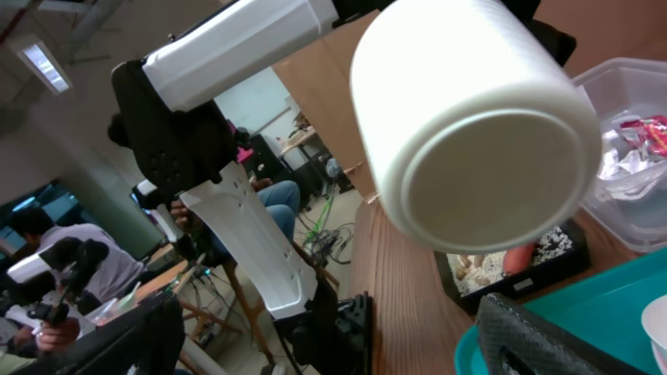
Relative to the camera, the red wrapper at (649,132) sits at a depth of 46.7 cm.
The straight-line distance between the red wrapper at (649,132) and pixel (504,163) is 55.8 cm.
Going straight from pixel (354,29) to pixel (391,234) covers 47.7 cm.
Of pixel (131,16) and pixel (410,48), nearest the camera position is pixel (410,48).
